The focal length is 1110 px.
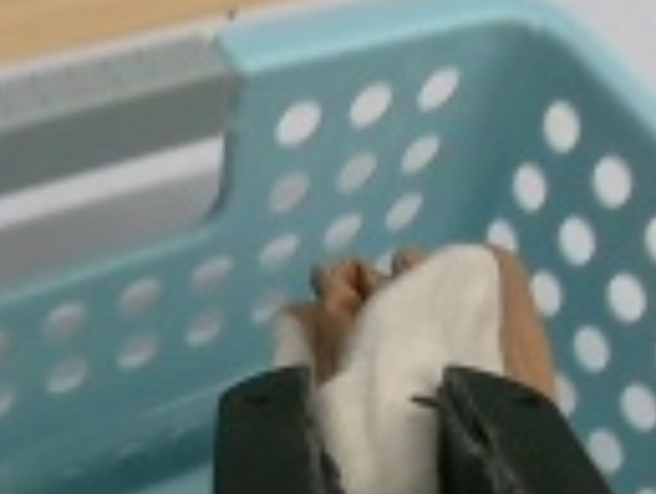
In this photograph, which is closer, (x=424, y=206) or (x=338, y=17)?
(x=338, y=17)

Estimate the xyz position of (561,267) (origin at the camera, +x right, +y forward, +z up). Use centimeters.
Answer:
(4.6, 22.3, -0.5)

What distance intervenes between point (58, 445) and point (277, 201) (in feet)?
0.222

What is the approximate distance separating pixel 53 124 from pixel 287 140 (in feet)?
0.157

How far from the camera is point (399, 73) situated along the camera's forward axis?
8.18 inches

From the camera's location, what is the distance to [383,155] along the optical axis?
220 mm

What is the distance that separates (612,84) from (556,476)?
0.432ft

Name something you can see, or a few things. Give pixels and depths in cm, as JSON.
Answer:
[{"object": "cloth", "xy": [389, 450], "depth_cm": 10.1}]

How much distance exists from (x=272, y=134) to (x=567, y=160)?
5.7cm

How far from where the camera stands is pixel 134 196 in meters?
0.230

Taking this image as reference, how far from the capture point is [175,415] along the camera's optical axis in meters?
0.236

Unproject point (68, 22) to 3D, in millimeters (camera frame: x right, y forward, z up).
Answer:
(-80, 348, 68)

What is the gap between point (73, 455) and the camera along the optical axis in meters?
0.225

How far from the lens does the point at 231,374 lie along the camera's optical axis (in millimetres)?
240

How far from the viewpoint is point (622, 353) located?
0.214 m

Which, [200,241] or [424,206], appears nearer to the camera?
[200,241]

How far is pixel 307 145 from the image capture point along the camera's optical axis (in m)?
0.207
